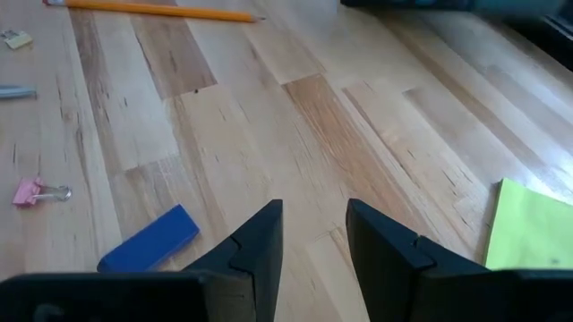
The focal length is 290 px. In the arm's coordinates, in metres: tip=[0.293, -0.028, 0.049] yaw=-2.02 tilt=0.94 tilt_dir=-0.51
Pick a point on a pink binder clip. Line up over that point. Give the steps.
Pink binder clip: pixel (39, 191)
Going straight down, the gripper lands at: (302, 257)
Offset right in the picture ≈ -0.150 m
Offset up in the picture ≈ 0.031 m
Picture right, in the arm's axes = (cos(yaw), sin(yaw)) = (cos(-2.02), sin(-2.02)) = (-0.434, -0.901)
Picture up, in the arm's axes = (-sin(yaw), cos(yaw)) = (0.901, -0.434)
Move = offset right · picture right + offset up · picture up = -0.150 · (-0.434, -0.901) + 0.031 · (0.901, -0.434) = (0.093, 0.122) m
New position = tip + move = (0.293, -0.028) + (0.093, 0.122) = (0.386, 0.094) m
Length of the move = √(0.093² + 0.122²) = 0.153 m
Already lined up (within 0.02 m)? 0.153 ≥ 0.02, so no
